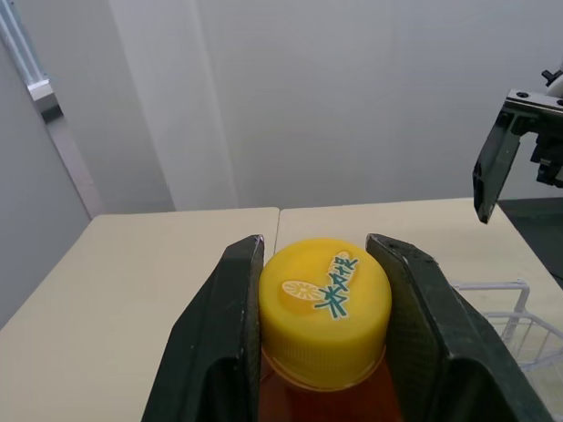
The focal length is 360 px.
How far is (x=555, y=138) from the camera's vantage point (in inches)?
6.93

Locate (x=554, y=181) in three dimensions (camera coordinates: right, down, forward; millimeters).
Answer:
(138, -15, 179)

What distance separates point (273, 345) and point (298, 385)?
0.034 feet

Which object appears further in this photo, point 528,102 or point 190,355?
point 528,102

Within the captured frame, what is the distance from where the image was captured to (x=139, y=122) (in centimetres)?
73.8

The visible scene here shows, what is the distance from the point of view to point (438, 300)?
6.6cm

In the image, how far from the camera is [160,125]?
77.6 centimetres

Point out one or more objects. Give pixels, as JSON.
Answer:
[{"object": "plain pale grey wall", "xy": [356, 85]}]

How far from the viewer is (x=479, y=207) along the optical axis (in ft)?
0.64

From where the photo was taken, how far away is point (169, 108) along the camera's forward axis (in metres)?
0.80

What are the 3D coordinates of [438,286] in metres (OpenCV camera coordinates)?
(0.031, 0.015, 0.070)

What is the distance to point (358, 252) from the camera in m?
0.09

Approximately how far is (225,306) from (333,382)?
0.092 ft

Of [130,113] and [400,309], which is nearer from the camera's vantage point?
[400,309]

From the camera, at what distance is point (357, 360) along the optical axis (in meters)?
0.07

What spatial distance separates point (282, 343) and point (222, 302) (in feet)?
0.05

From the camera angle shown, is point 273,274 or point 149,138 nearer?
point 273,274
